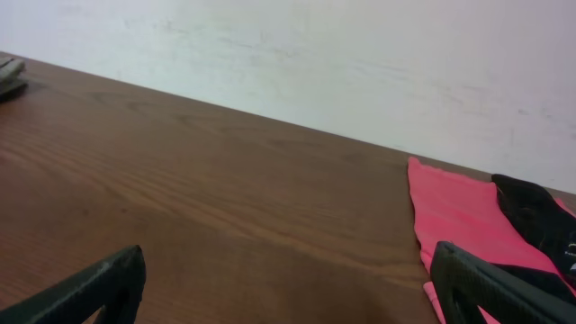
### How far is the red garment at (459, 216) from the end of the gripper fingers?
(A) 62 centimeters
(B) 40 centimeters
(C) 26 centimeters
(D) 17 centimeters
B

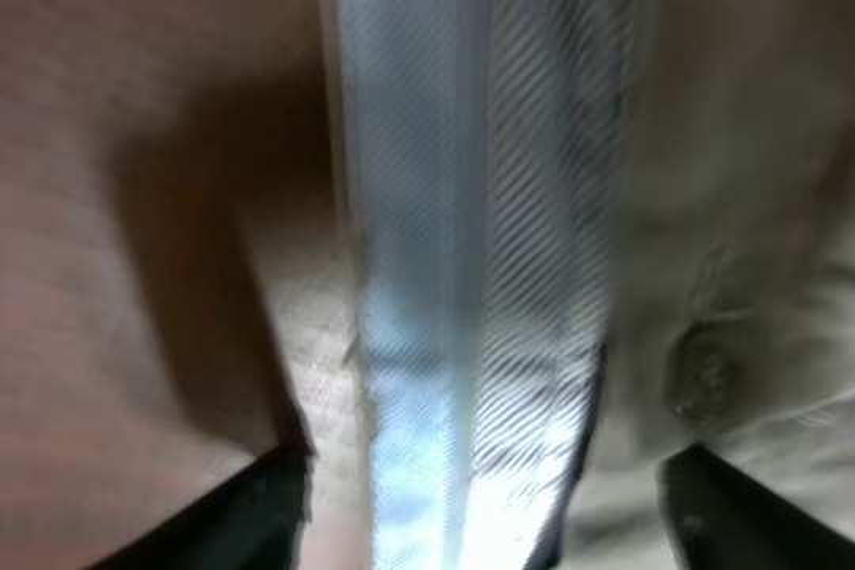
### How far is the button at (705, 366) from the end of the gripper fingers?
(A) 5 centimeters
(B) 1 centimeter
(C) 3 centimeters
(D) 2 centimeters
A

